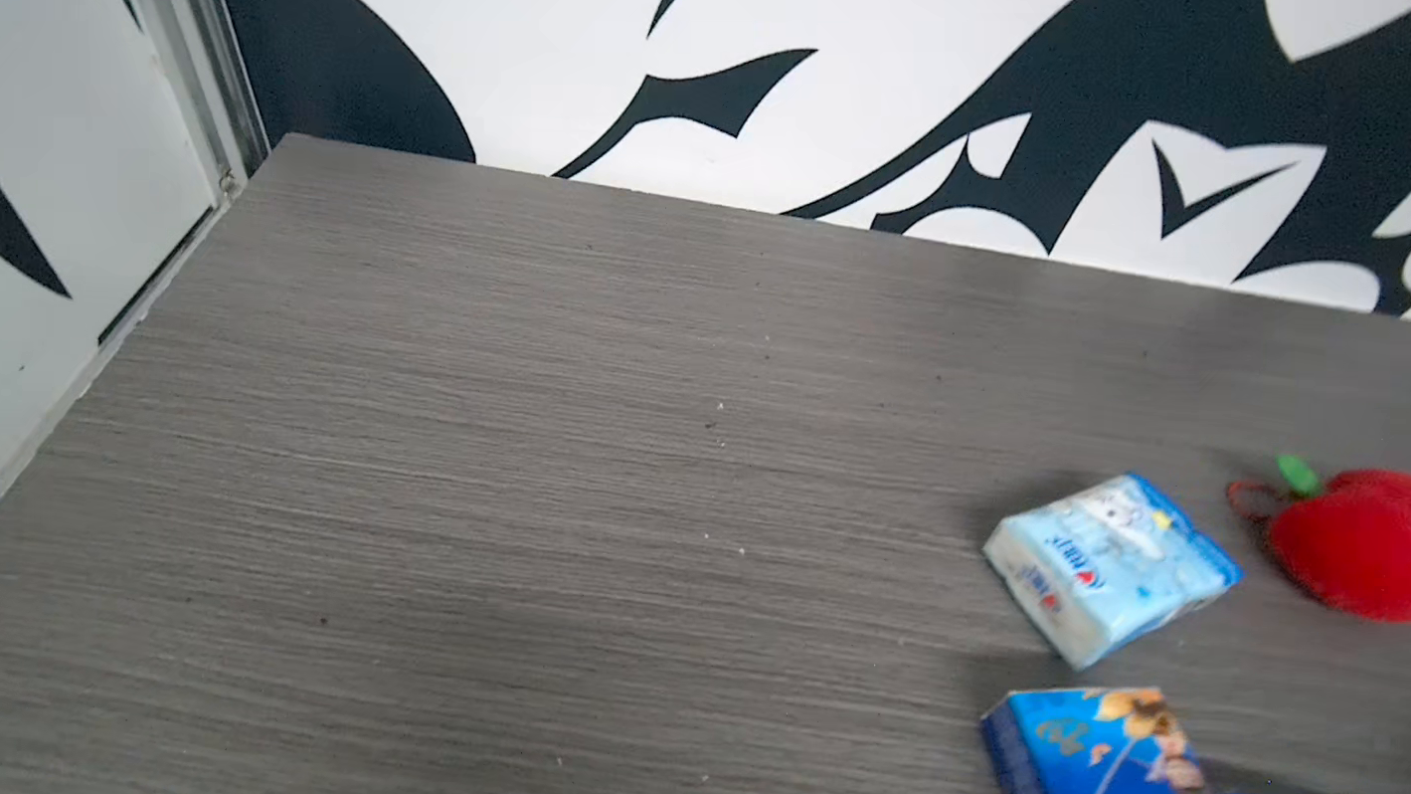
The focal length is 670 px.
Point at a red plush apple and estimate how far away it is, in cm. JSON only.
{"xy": [1380, 542], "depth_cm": 25.8}
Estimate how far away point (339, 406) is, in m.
0.30
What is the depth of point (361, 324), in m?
0.33
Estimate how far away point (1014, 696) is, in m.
0.21
